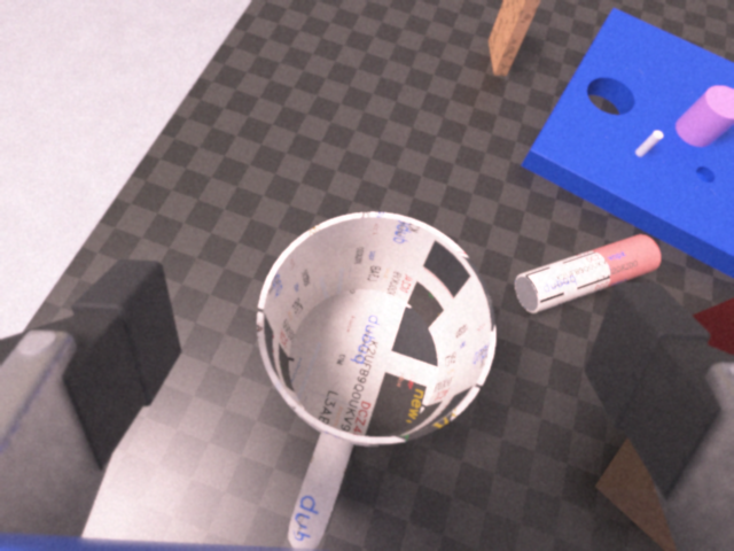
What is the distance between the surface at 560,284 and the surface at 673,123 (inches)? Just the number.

5.0

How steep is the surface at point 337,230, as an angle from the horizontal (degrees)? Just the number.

90

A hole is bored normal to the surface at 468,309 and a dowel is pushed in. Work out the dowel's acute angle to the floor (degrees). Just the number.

1

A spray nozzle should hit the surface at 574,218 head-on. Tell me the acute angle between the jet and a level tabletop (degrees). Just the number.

90

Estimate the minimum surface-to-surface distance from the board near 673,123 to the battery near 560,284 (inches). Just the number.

0.6

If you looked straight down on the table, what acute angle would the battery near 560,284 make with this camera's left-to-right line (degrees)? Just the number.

20

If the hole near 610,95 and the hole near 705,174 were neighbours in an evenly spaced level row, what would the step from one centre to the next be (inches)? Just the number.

2.5

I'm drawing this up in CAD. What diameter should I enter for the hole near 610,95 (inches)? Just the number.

1.1

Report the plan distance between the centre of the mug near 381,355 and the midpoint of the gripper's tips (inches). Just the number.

0.5

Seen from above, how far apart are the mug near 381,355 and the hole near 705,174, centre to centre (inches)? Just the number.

7.9

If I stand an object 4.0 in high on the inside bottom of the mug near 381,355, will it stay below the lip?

no

